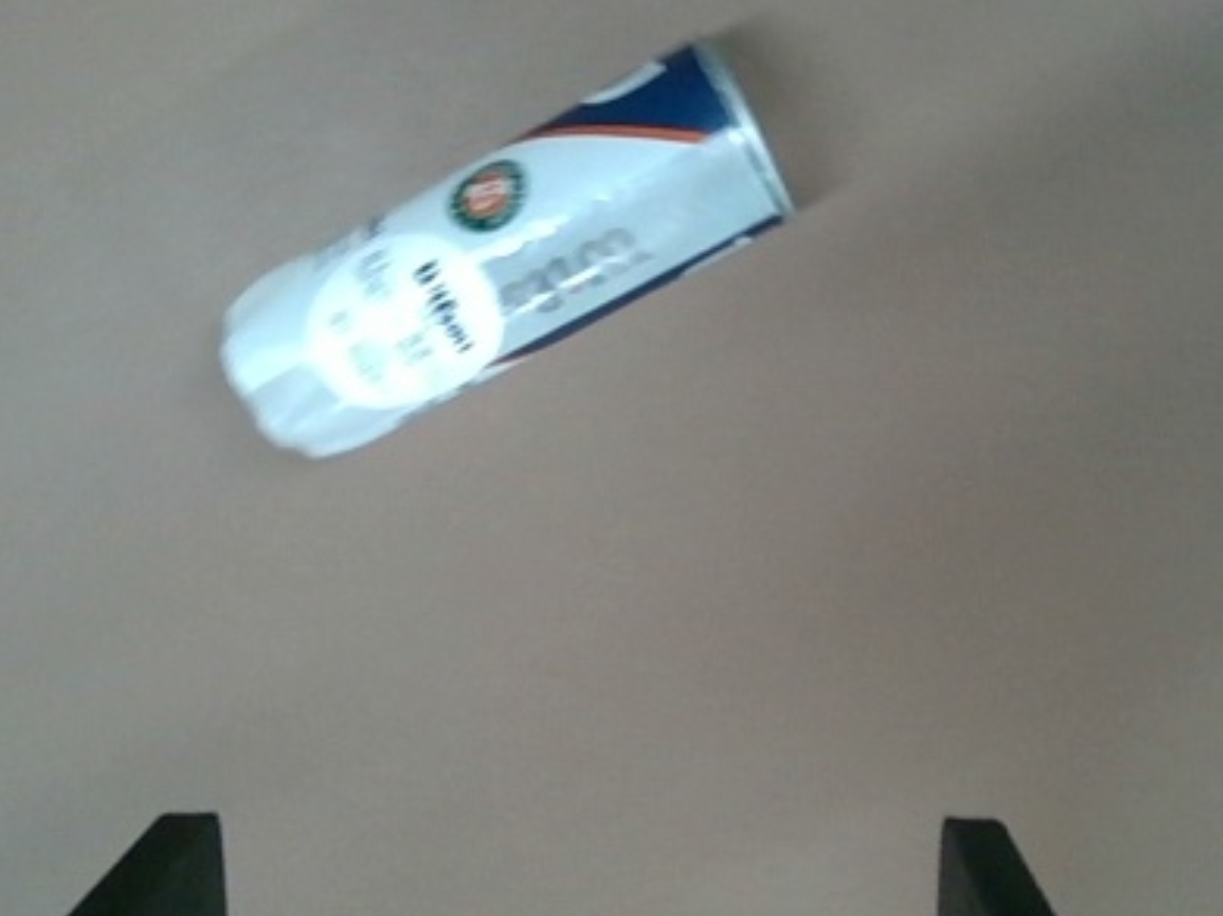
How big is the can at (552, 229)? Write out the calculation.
Actual span: about 20.7 cm
Endpoints: (243, 394), (754, 123)
Span in the image = sqrt((754 - 243)^2 + (394 - 123)^2) = 578 px
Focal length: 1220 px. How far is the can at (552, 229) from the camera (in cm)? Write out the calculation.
Depth = focal length * actual span / span in the image = 1220 * 20.7 / 578 = 43.7 cm
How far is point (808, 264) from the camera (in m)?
0.494
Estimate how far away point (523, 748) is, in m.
0.554
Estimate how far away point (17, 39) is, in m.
0.476
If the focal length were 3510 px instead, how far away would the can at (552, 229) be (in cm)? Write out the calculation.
Depth = focal length * actual span / span in the image = 3510 * 20.7 / 578 = 125.7 cm
